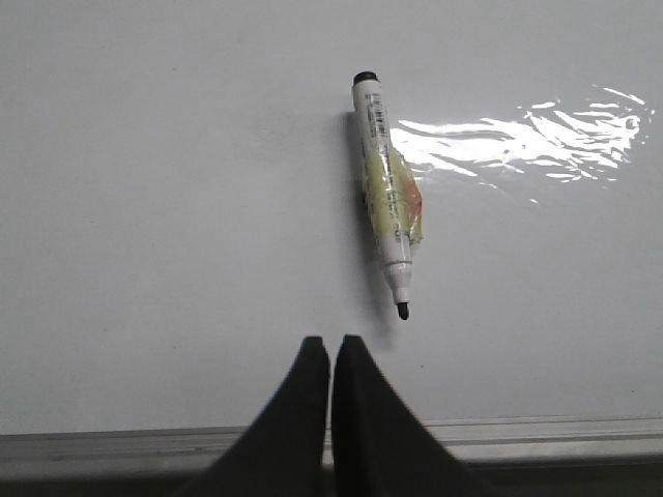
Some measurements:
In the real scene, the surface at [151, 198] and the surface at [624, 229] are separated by 25 centimetres, point to point.
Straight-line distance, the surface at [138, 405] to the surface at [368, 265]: 13 centimetres.
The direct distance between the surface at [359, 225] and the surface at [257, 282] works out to 6 centimetres.
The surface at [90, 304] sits 25 centimetres from the camera.
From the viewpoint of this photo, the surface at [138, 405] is 23 centimetres away.
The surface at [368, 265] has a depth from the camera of 26 centimetres.
